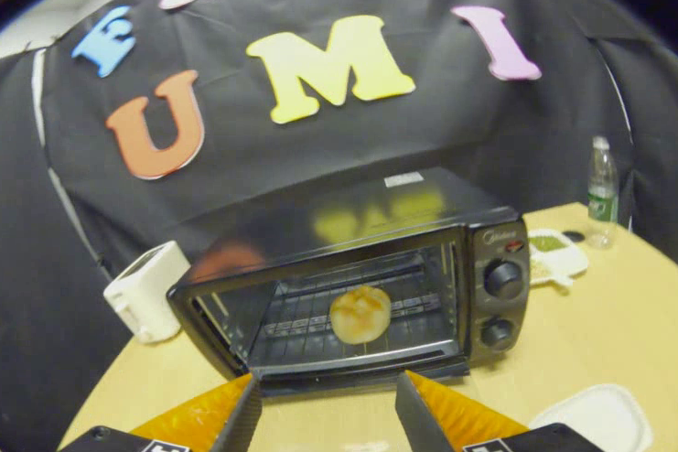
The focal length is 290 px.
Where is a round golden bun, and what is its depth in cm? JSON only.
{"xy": [360, 314], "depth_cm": 33.4}
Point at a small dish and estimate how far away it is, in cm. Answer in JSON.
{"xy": [553, 251], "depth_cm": 39.3}
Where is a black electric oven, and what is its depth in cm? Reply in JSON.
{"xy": [502, 246], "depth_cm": 20.8}
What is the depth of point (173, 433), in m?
0.08
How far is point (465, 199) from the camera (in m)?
0.25
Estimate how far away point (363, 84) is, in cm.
57.1
